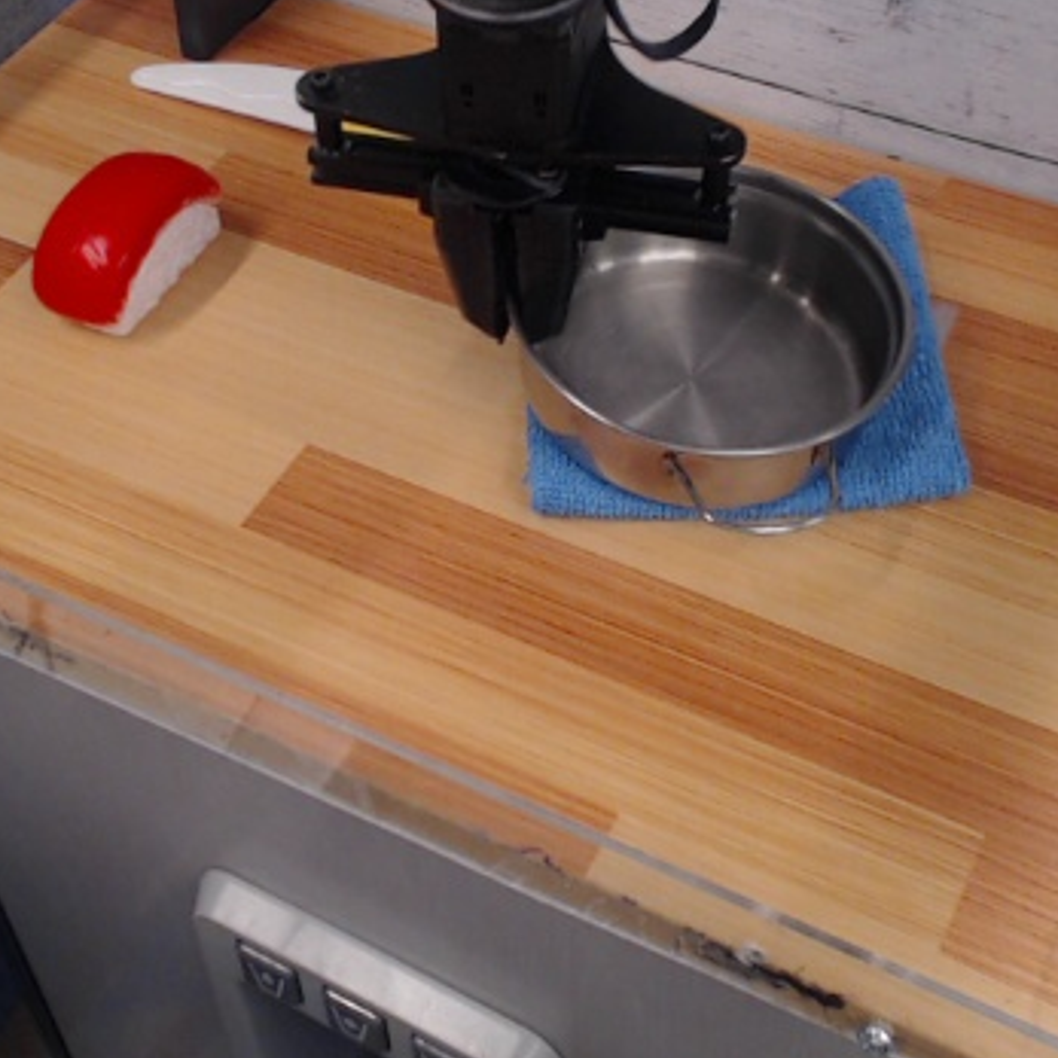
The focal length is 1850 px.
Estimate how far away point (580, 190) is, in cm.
42.3
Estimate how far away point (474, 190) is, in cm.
42.9
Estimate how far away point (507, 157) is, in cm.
41.1
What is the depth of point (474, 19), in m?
0.38
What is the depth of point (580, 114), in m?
0.42
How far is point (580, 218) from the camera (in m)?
0.42
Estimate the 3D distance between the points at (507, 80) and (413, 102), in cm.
3.3
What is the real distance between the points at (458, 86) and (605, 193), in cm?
4.7
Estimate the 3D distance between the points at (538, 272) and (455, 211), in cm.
2.5
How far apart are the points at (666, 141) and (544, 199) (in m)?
0.03
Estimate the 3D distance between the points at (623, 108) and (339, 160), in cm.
6.9
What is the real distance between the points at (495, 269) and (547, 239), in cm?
3.1
